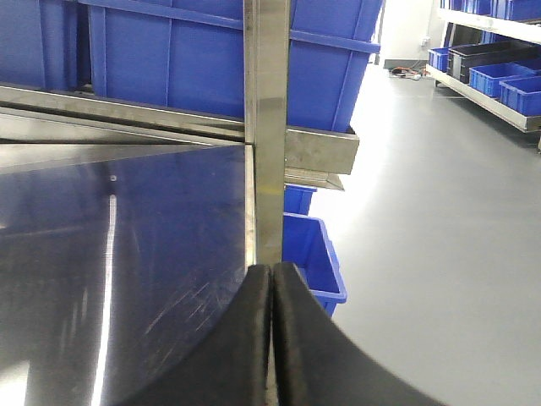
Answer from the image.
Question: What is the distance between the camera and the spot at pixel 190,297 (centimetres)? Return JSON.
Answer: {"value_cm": 33.9}

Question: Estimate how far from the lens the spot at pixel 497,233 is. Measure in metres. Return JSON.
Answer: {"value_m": 1.929}

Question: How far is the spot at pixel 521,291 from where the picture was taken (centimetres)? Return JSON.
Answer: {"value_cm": 156.8}

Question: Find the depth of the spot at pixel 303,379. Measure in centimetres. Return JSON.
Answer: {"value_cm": 6.5}

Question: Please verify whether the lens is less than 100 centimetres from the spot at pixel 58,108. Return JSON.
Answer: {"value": true}

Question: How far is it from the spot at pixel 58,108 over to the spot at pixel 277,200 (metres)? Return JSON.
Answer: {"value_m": 0.380}

